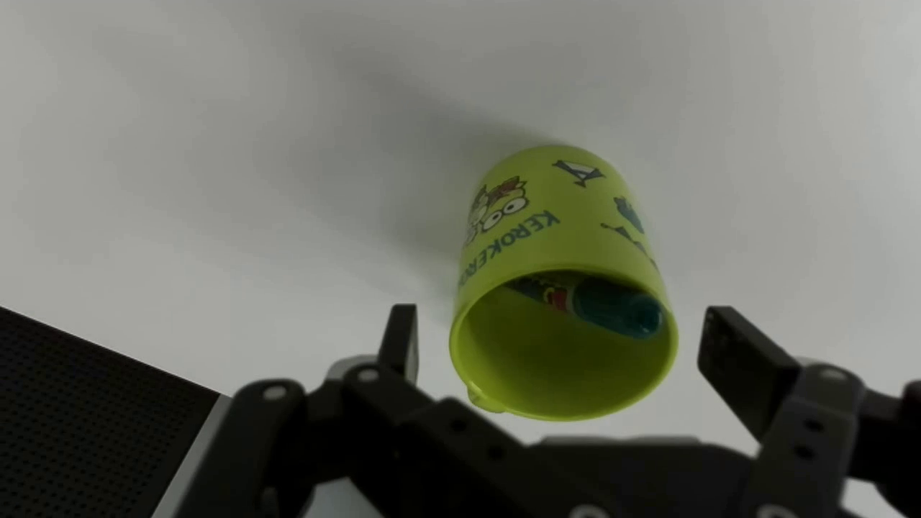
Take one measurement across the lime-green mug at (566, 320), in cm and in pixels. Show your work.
Real size ≈ 11.8 cm
Edges: (552, 419), (590, 153)
Apparent size = √((590 - 552)² + (419 - 153)²) = 269 px
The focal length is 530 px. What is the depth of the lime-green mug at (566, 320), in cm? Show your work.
Distance from the camera = focal length × real size / apparent size = 530 × 11.8 / 269 = 23.2 cm
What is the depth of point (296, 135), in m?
0.257
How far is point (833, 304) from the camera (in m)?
0.293
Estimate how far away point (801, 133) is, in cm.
23.5
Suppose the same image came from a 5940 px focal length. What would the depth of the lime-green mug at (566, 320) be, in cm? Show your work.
Distance from the camera = focal length × real size / apparent size = 5940 × 11.8 / 269 = 260.6 cm
